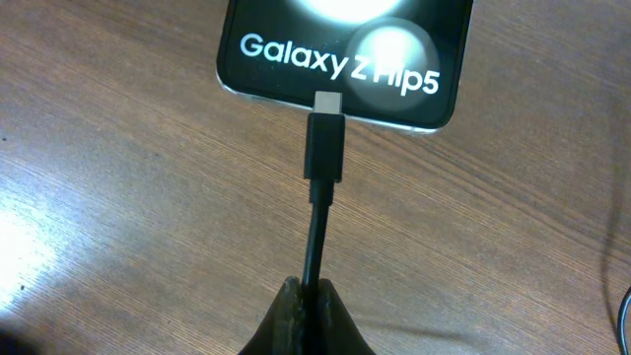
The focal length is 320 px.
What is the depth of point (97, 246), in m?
0.304
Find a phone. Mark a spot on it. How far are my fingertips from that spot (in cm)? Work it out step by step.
Where the fingertips would meet: pixel (312, 294), depth: about 9.5 cm
Phone: pixel (371, 49), depth: about 9.3 cm
Ahead = object depth - fingertip depth = 9.3 - 9.5 = -0.2 cm
Right of the fingertips: about 1.7 cm
Down from the fingertips: about -7.2 cm
Total distance = sqrt(ahead^2 + right^2 + down^2) = sqrt((-0.2)^2 + 1.7^2 + (-7.2)^2) = 7.4 cm
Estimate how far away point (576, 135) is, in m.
0.336
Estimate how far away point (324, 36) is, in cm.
9.3
